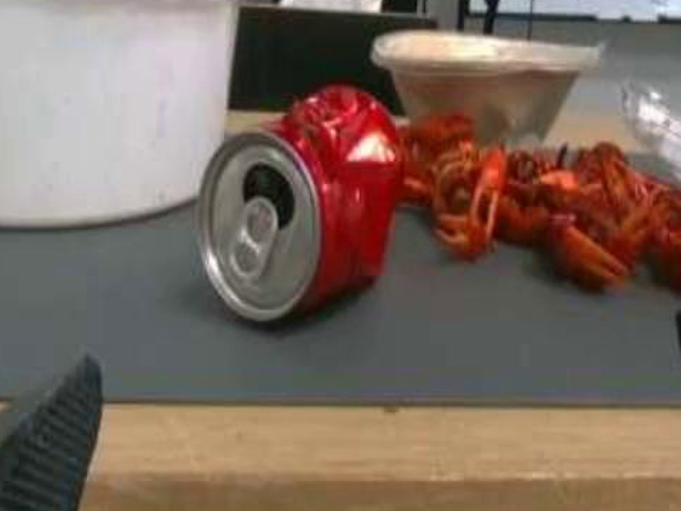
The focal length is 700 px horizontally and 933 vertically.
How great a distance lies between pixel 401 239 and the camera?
0.37 meters

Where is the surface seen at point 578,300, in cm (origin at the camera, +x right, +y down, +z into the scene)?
(10.5, 1.5, 30.6)

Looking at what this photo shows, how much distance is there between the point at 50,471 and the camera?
9.5 centimetres

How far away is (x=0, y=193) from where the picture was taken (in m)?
0.33

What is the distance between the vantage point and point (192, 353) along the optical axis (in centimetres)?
24.1

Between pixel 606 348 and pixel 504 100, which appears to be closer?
pixel 606 348

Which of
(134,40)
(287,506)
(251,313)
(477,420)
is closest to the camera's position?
(287,506)

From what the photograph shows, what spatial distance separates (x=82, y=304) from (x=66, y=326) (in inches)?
0.74

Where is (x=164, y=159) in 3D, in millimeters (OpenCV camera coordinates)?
(-92, -37, 363)

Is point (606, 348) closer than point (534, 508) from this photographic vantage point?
No

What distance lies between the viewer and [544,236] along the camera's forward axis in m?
0.36

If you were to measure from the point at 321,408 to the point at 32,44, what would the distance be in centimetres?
19.2

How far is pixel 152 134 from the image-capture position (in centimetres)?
35.3

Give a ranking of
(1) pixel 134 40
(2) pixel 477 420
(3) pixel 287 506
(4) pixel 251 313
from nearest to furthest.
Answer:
(3) pixel 287 506
(2) pixel 477 420
(4) pixel 251 313
(1) pixel 134 40

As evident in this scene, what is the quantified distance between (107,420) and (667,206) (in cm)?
29.1

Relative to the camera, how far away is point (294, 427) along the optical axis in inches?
8.18

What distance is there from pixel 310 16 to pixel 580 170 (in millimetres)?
366

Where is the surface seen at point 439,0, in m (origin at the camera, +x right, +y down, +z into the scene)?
(0.380, -0.733, 2.714)

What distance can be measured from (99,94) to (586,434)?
242 mm

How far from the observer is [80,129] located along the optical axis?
0.33 meters

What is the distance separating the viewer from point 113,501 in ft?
0.59

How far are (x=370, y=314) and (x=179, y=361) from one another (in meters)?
0.08

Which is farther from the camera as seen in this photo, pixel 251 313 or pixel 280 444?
pixel 251 313
